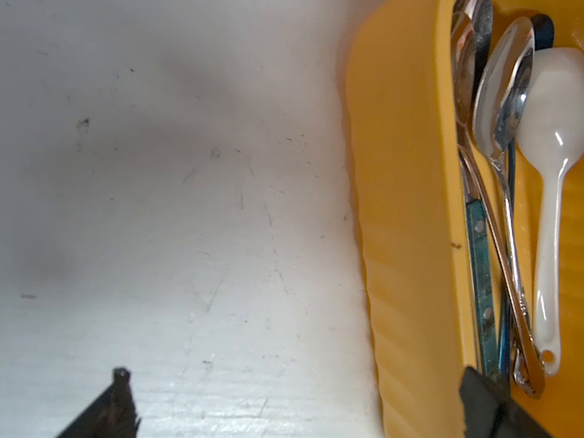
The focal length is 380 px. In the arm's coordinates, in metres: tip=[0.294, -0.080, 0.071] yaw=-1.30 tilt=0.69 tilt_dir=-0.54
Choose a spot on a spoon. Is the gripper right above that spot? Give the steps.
Spoon: at (557, 121)
Where the gripper would land: (217, 314)
Offset right in the picture ≈ 0.178 m
Offset up in the picture ≈ 0.075 m
Picture right, in the arm's axes = (cos(yaw), sin(yaw)) = (cos(-1.30), sin(-1.30)) = (0.267, -0.964)
Picture up, in the arm's axes = (-sin(yaw), cos(yaw)) = (0.964, 0.267)
Move = offset right * picture right + offset up * picture up = 0.178 * (0.267, -0.964) + 0.075 * (0.964, 0.267) = (0.120, -0.152) m
New position = tip + move = (0.294, -0.080) + (0.120, -0.152) = (0.414, -0.232) m
Distance to move = sqrt(0.120^2 + (-0.152)^2) = 0.194 m
Lined up (within 0.02 m)? 0.194 >= 0.02, so no
